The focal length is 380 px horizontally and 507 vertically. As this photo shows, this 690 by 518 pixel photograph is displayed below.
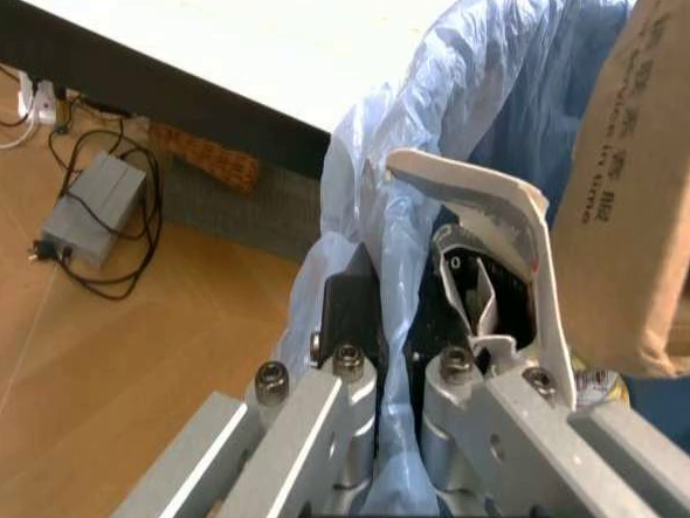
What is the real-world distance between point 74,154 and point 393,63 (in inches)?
43.37

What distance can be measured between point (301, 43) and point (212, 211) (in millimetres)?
908

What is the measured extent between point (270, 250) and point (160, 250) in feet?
1.009

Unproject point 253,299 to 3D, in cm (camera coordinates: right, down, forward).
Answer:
(-26.2, 8.7, 107.7)

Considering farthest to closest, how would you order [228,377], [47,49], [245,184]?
[245,184]
[228,377]
[47,49]

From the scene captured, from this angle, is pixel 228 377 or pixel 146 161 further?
pixel 146 161

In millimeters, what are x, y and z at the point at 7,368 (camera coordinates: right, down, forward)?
(-675, 165, 754)

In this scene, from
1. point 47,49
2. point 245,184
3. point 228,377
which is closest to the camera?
point 47,49

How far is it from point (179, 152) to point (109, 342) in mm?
402

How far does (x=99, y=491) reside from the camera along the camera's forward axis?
0.725 metres

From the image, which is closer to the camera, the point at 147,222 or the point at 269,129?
the point at 269,129

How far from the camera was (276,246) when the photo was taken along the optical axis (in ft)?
3.818

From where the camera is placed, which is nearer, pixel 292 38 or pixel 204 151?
pixel 292 38

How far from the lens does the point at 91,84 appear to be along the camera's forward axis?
0.736 ft

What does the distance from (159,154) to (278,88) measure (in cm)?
111.0

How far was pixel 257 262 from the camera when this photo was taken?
1150 mm

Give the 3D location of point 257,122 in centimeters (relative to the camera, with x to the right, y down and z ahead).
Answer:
(-5.4, -6.3, 23.5)

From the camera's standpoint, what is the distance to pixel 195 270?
1.044 m

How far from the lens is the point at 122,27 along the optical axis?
201 millimetres

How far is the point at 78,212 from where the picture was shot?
0.930m

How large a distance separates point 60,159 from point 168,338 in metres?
0.502

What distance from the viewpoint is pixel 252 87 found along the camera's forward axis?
0.221 meters

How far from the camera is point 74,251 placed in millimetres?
903
